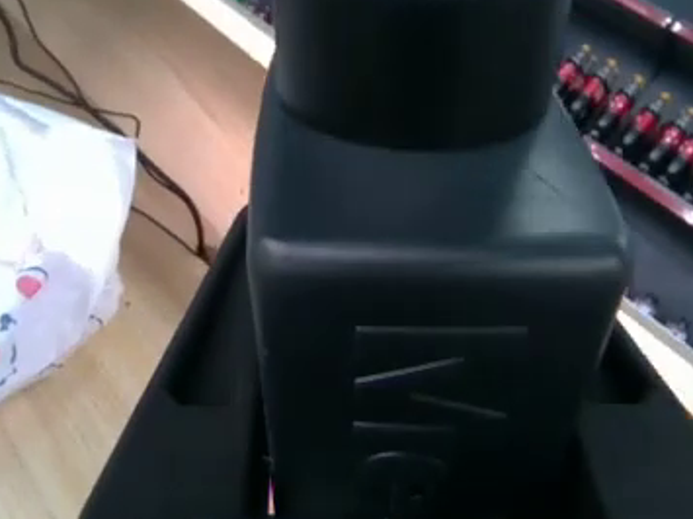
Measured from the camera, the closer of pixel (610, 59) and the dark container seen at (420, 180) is the dark container seen at (420, 180).
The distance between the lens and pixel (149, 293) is 16.6 inches.
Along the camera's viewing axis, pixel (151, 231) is 19.5 inches out.
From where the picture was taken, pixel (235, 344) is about 3.6 inches away.
